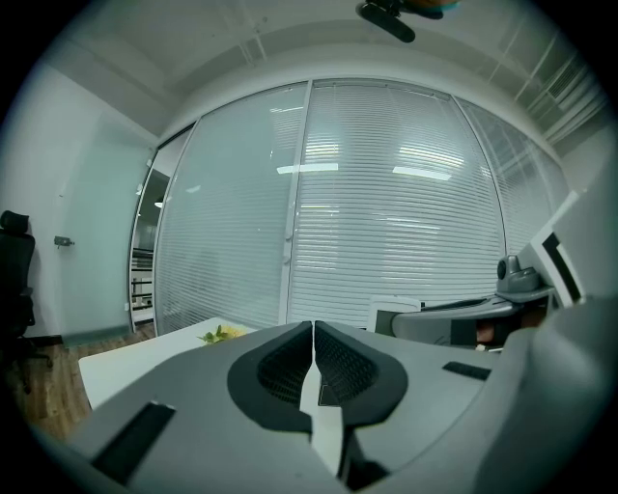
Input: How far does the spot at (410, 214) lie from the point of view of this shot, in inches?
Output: 20.8in
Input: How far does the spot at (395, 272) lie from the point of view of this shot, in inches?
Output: 20.6in
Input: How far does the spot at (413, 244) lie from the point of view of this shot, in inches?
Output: 20.3in
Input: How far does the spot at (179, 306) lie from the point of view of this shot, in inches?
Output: 28.0in
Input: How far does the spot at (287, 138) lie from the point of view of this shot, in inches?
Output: 26.3in
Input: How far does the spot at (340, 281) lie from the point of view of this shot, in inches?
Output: 22.2in
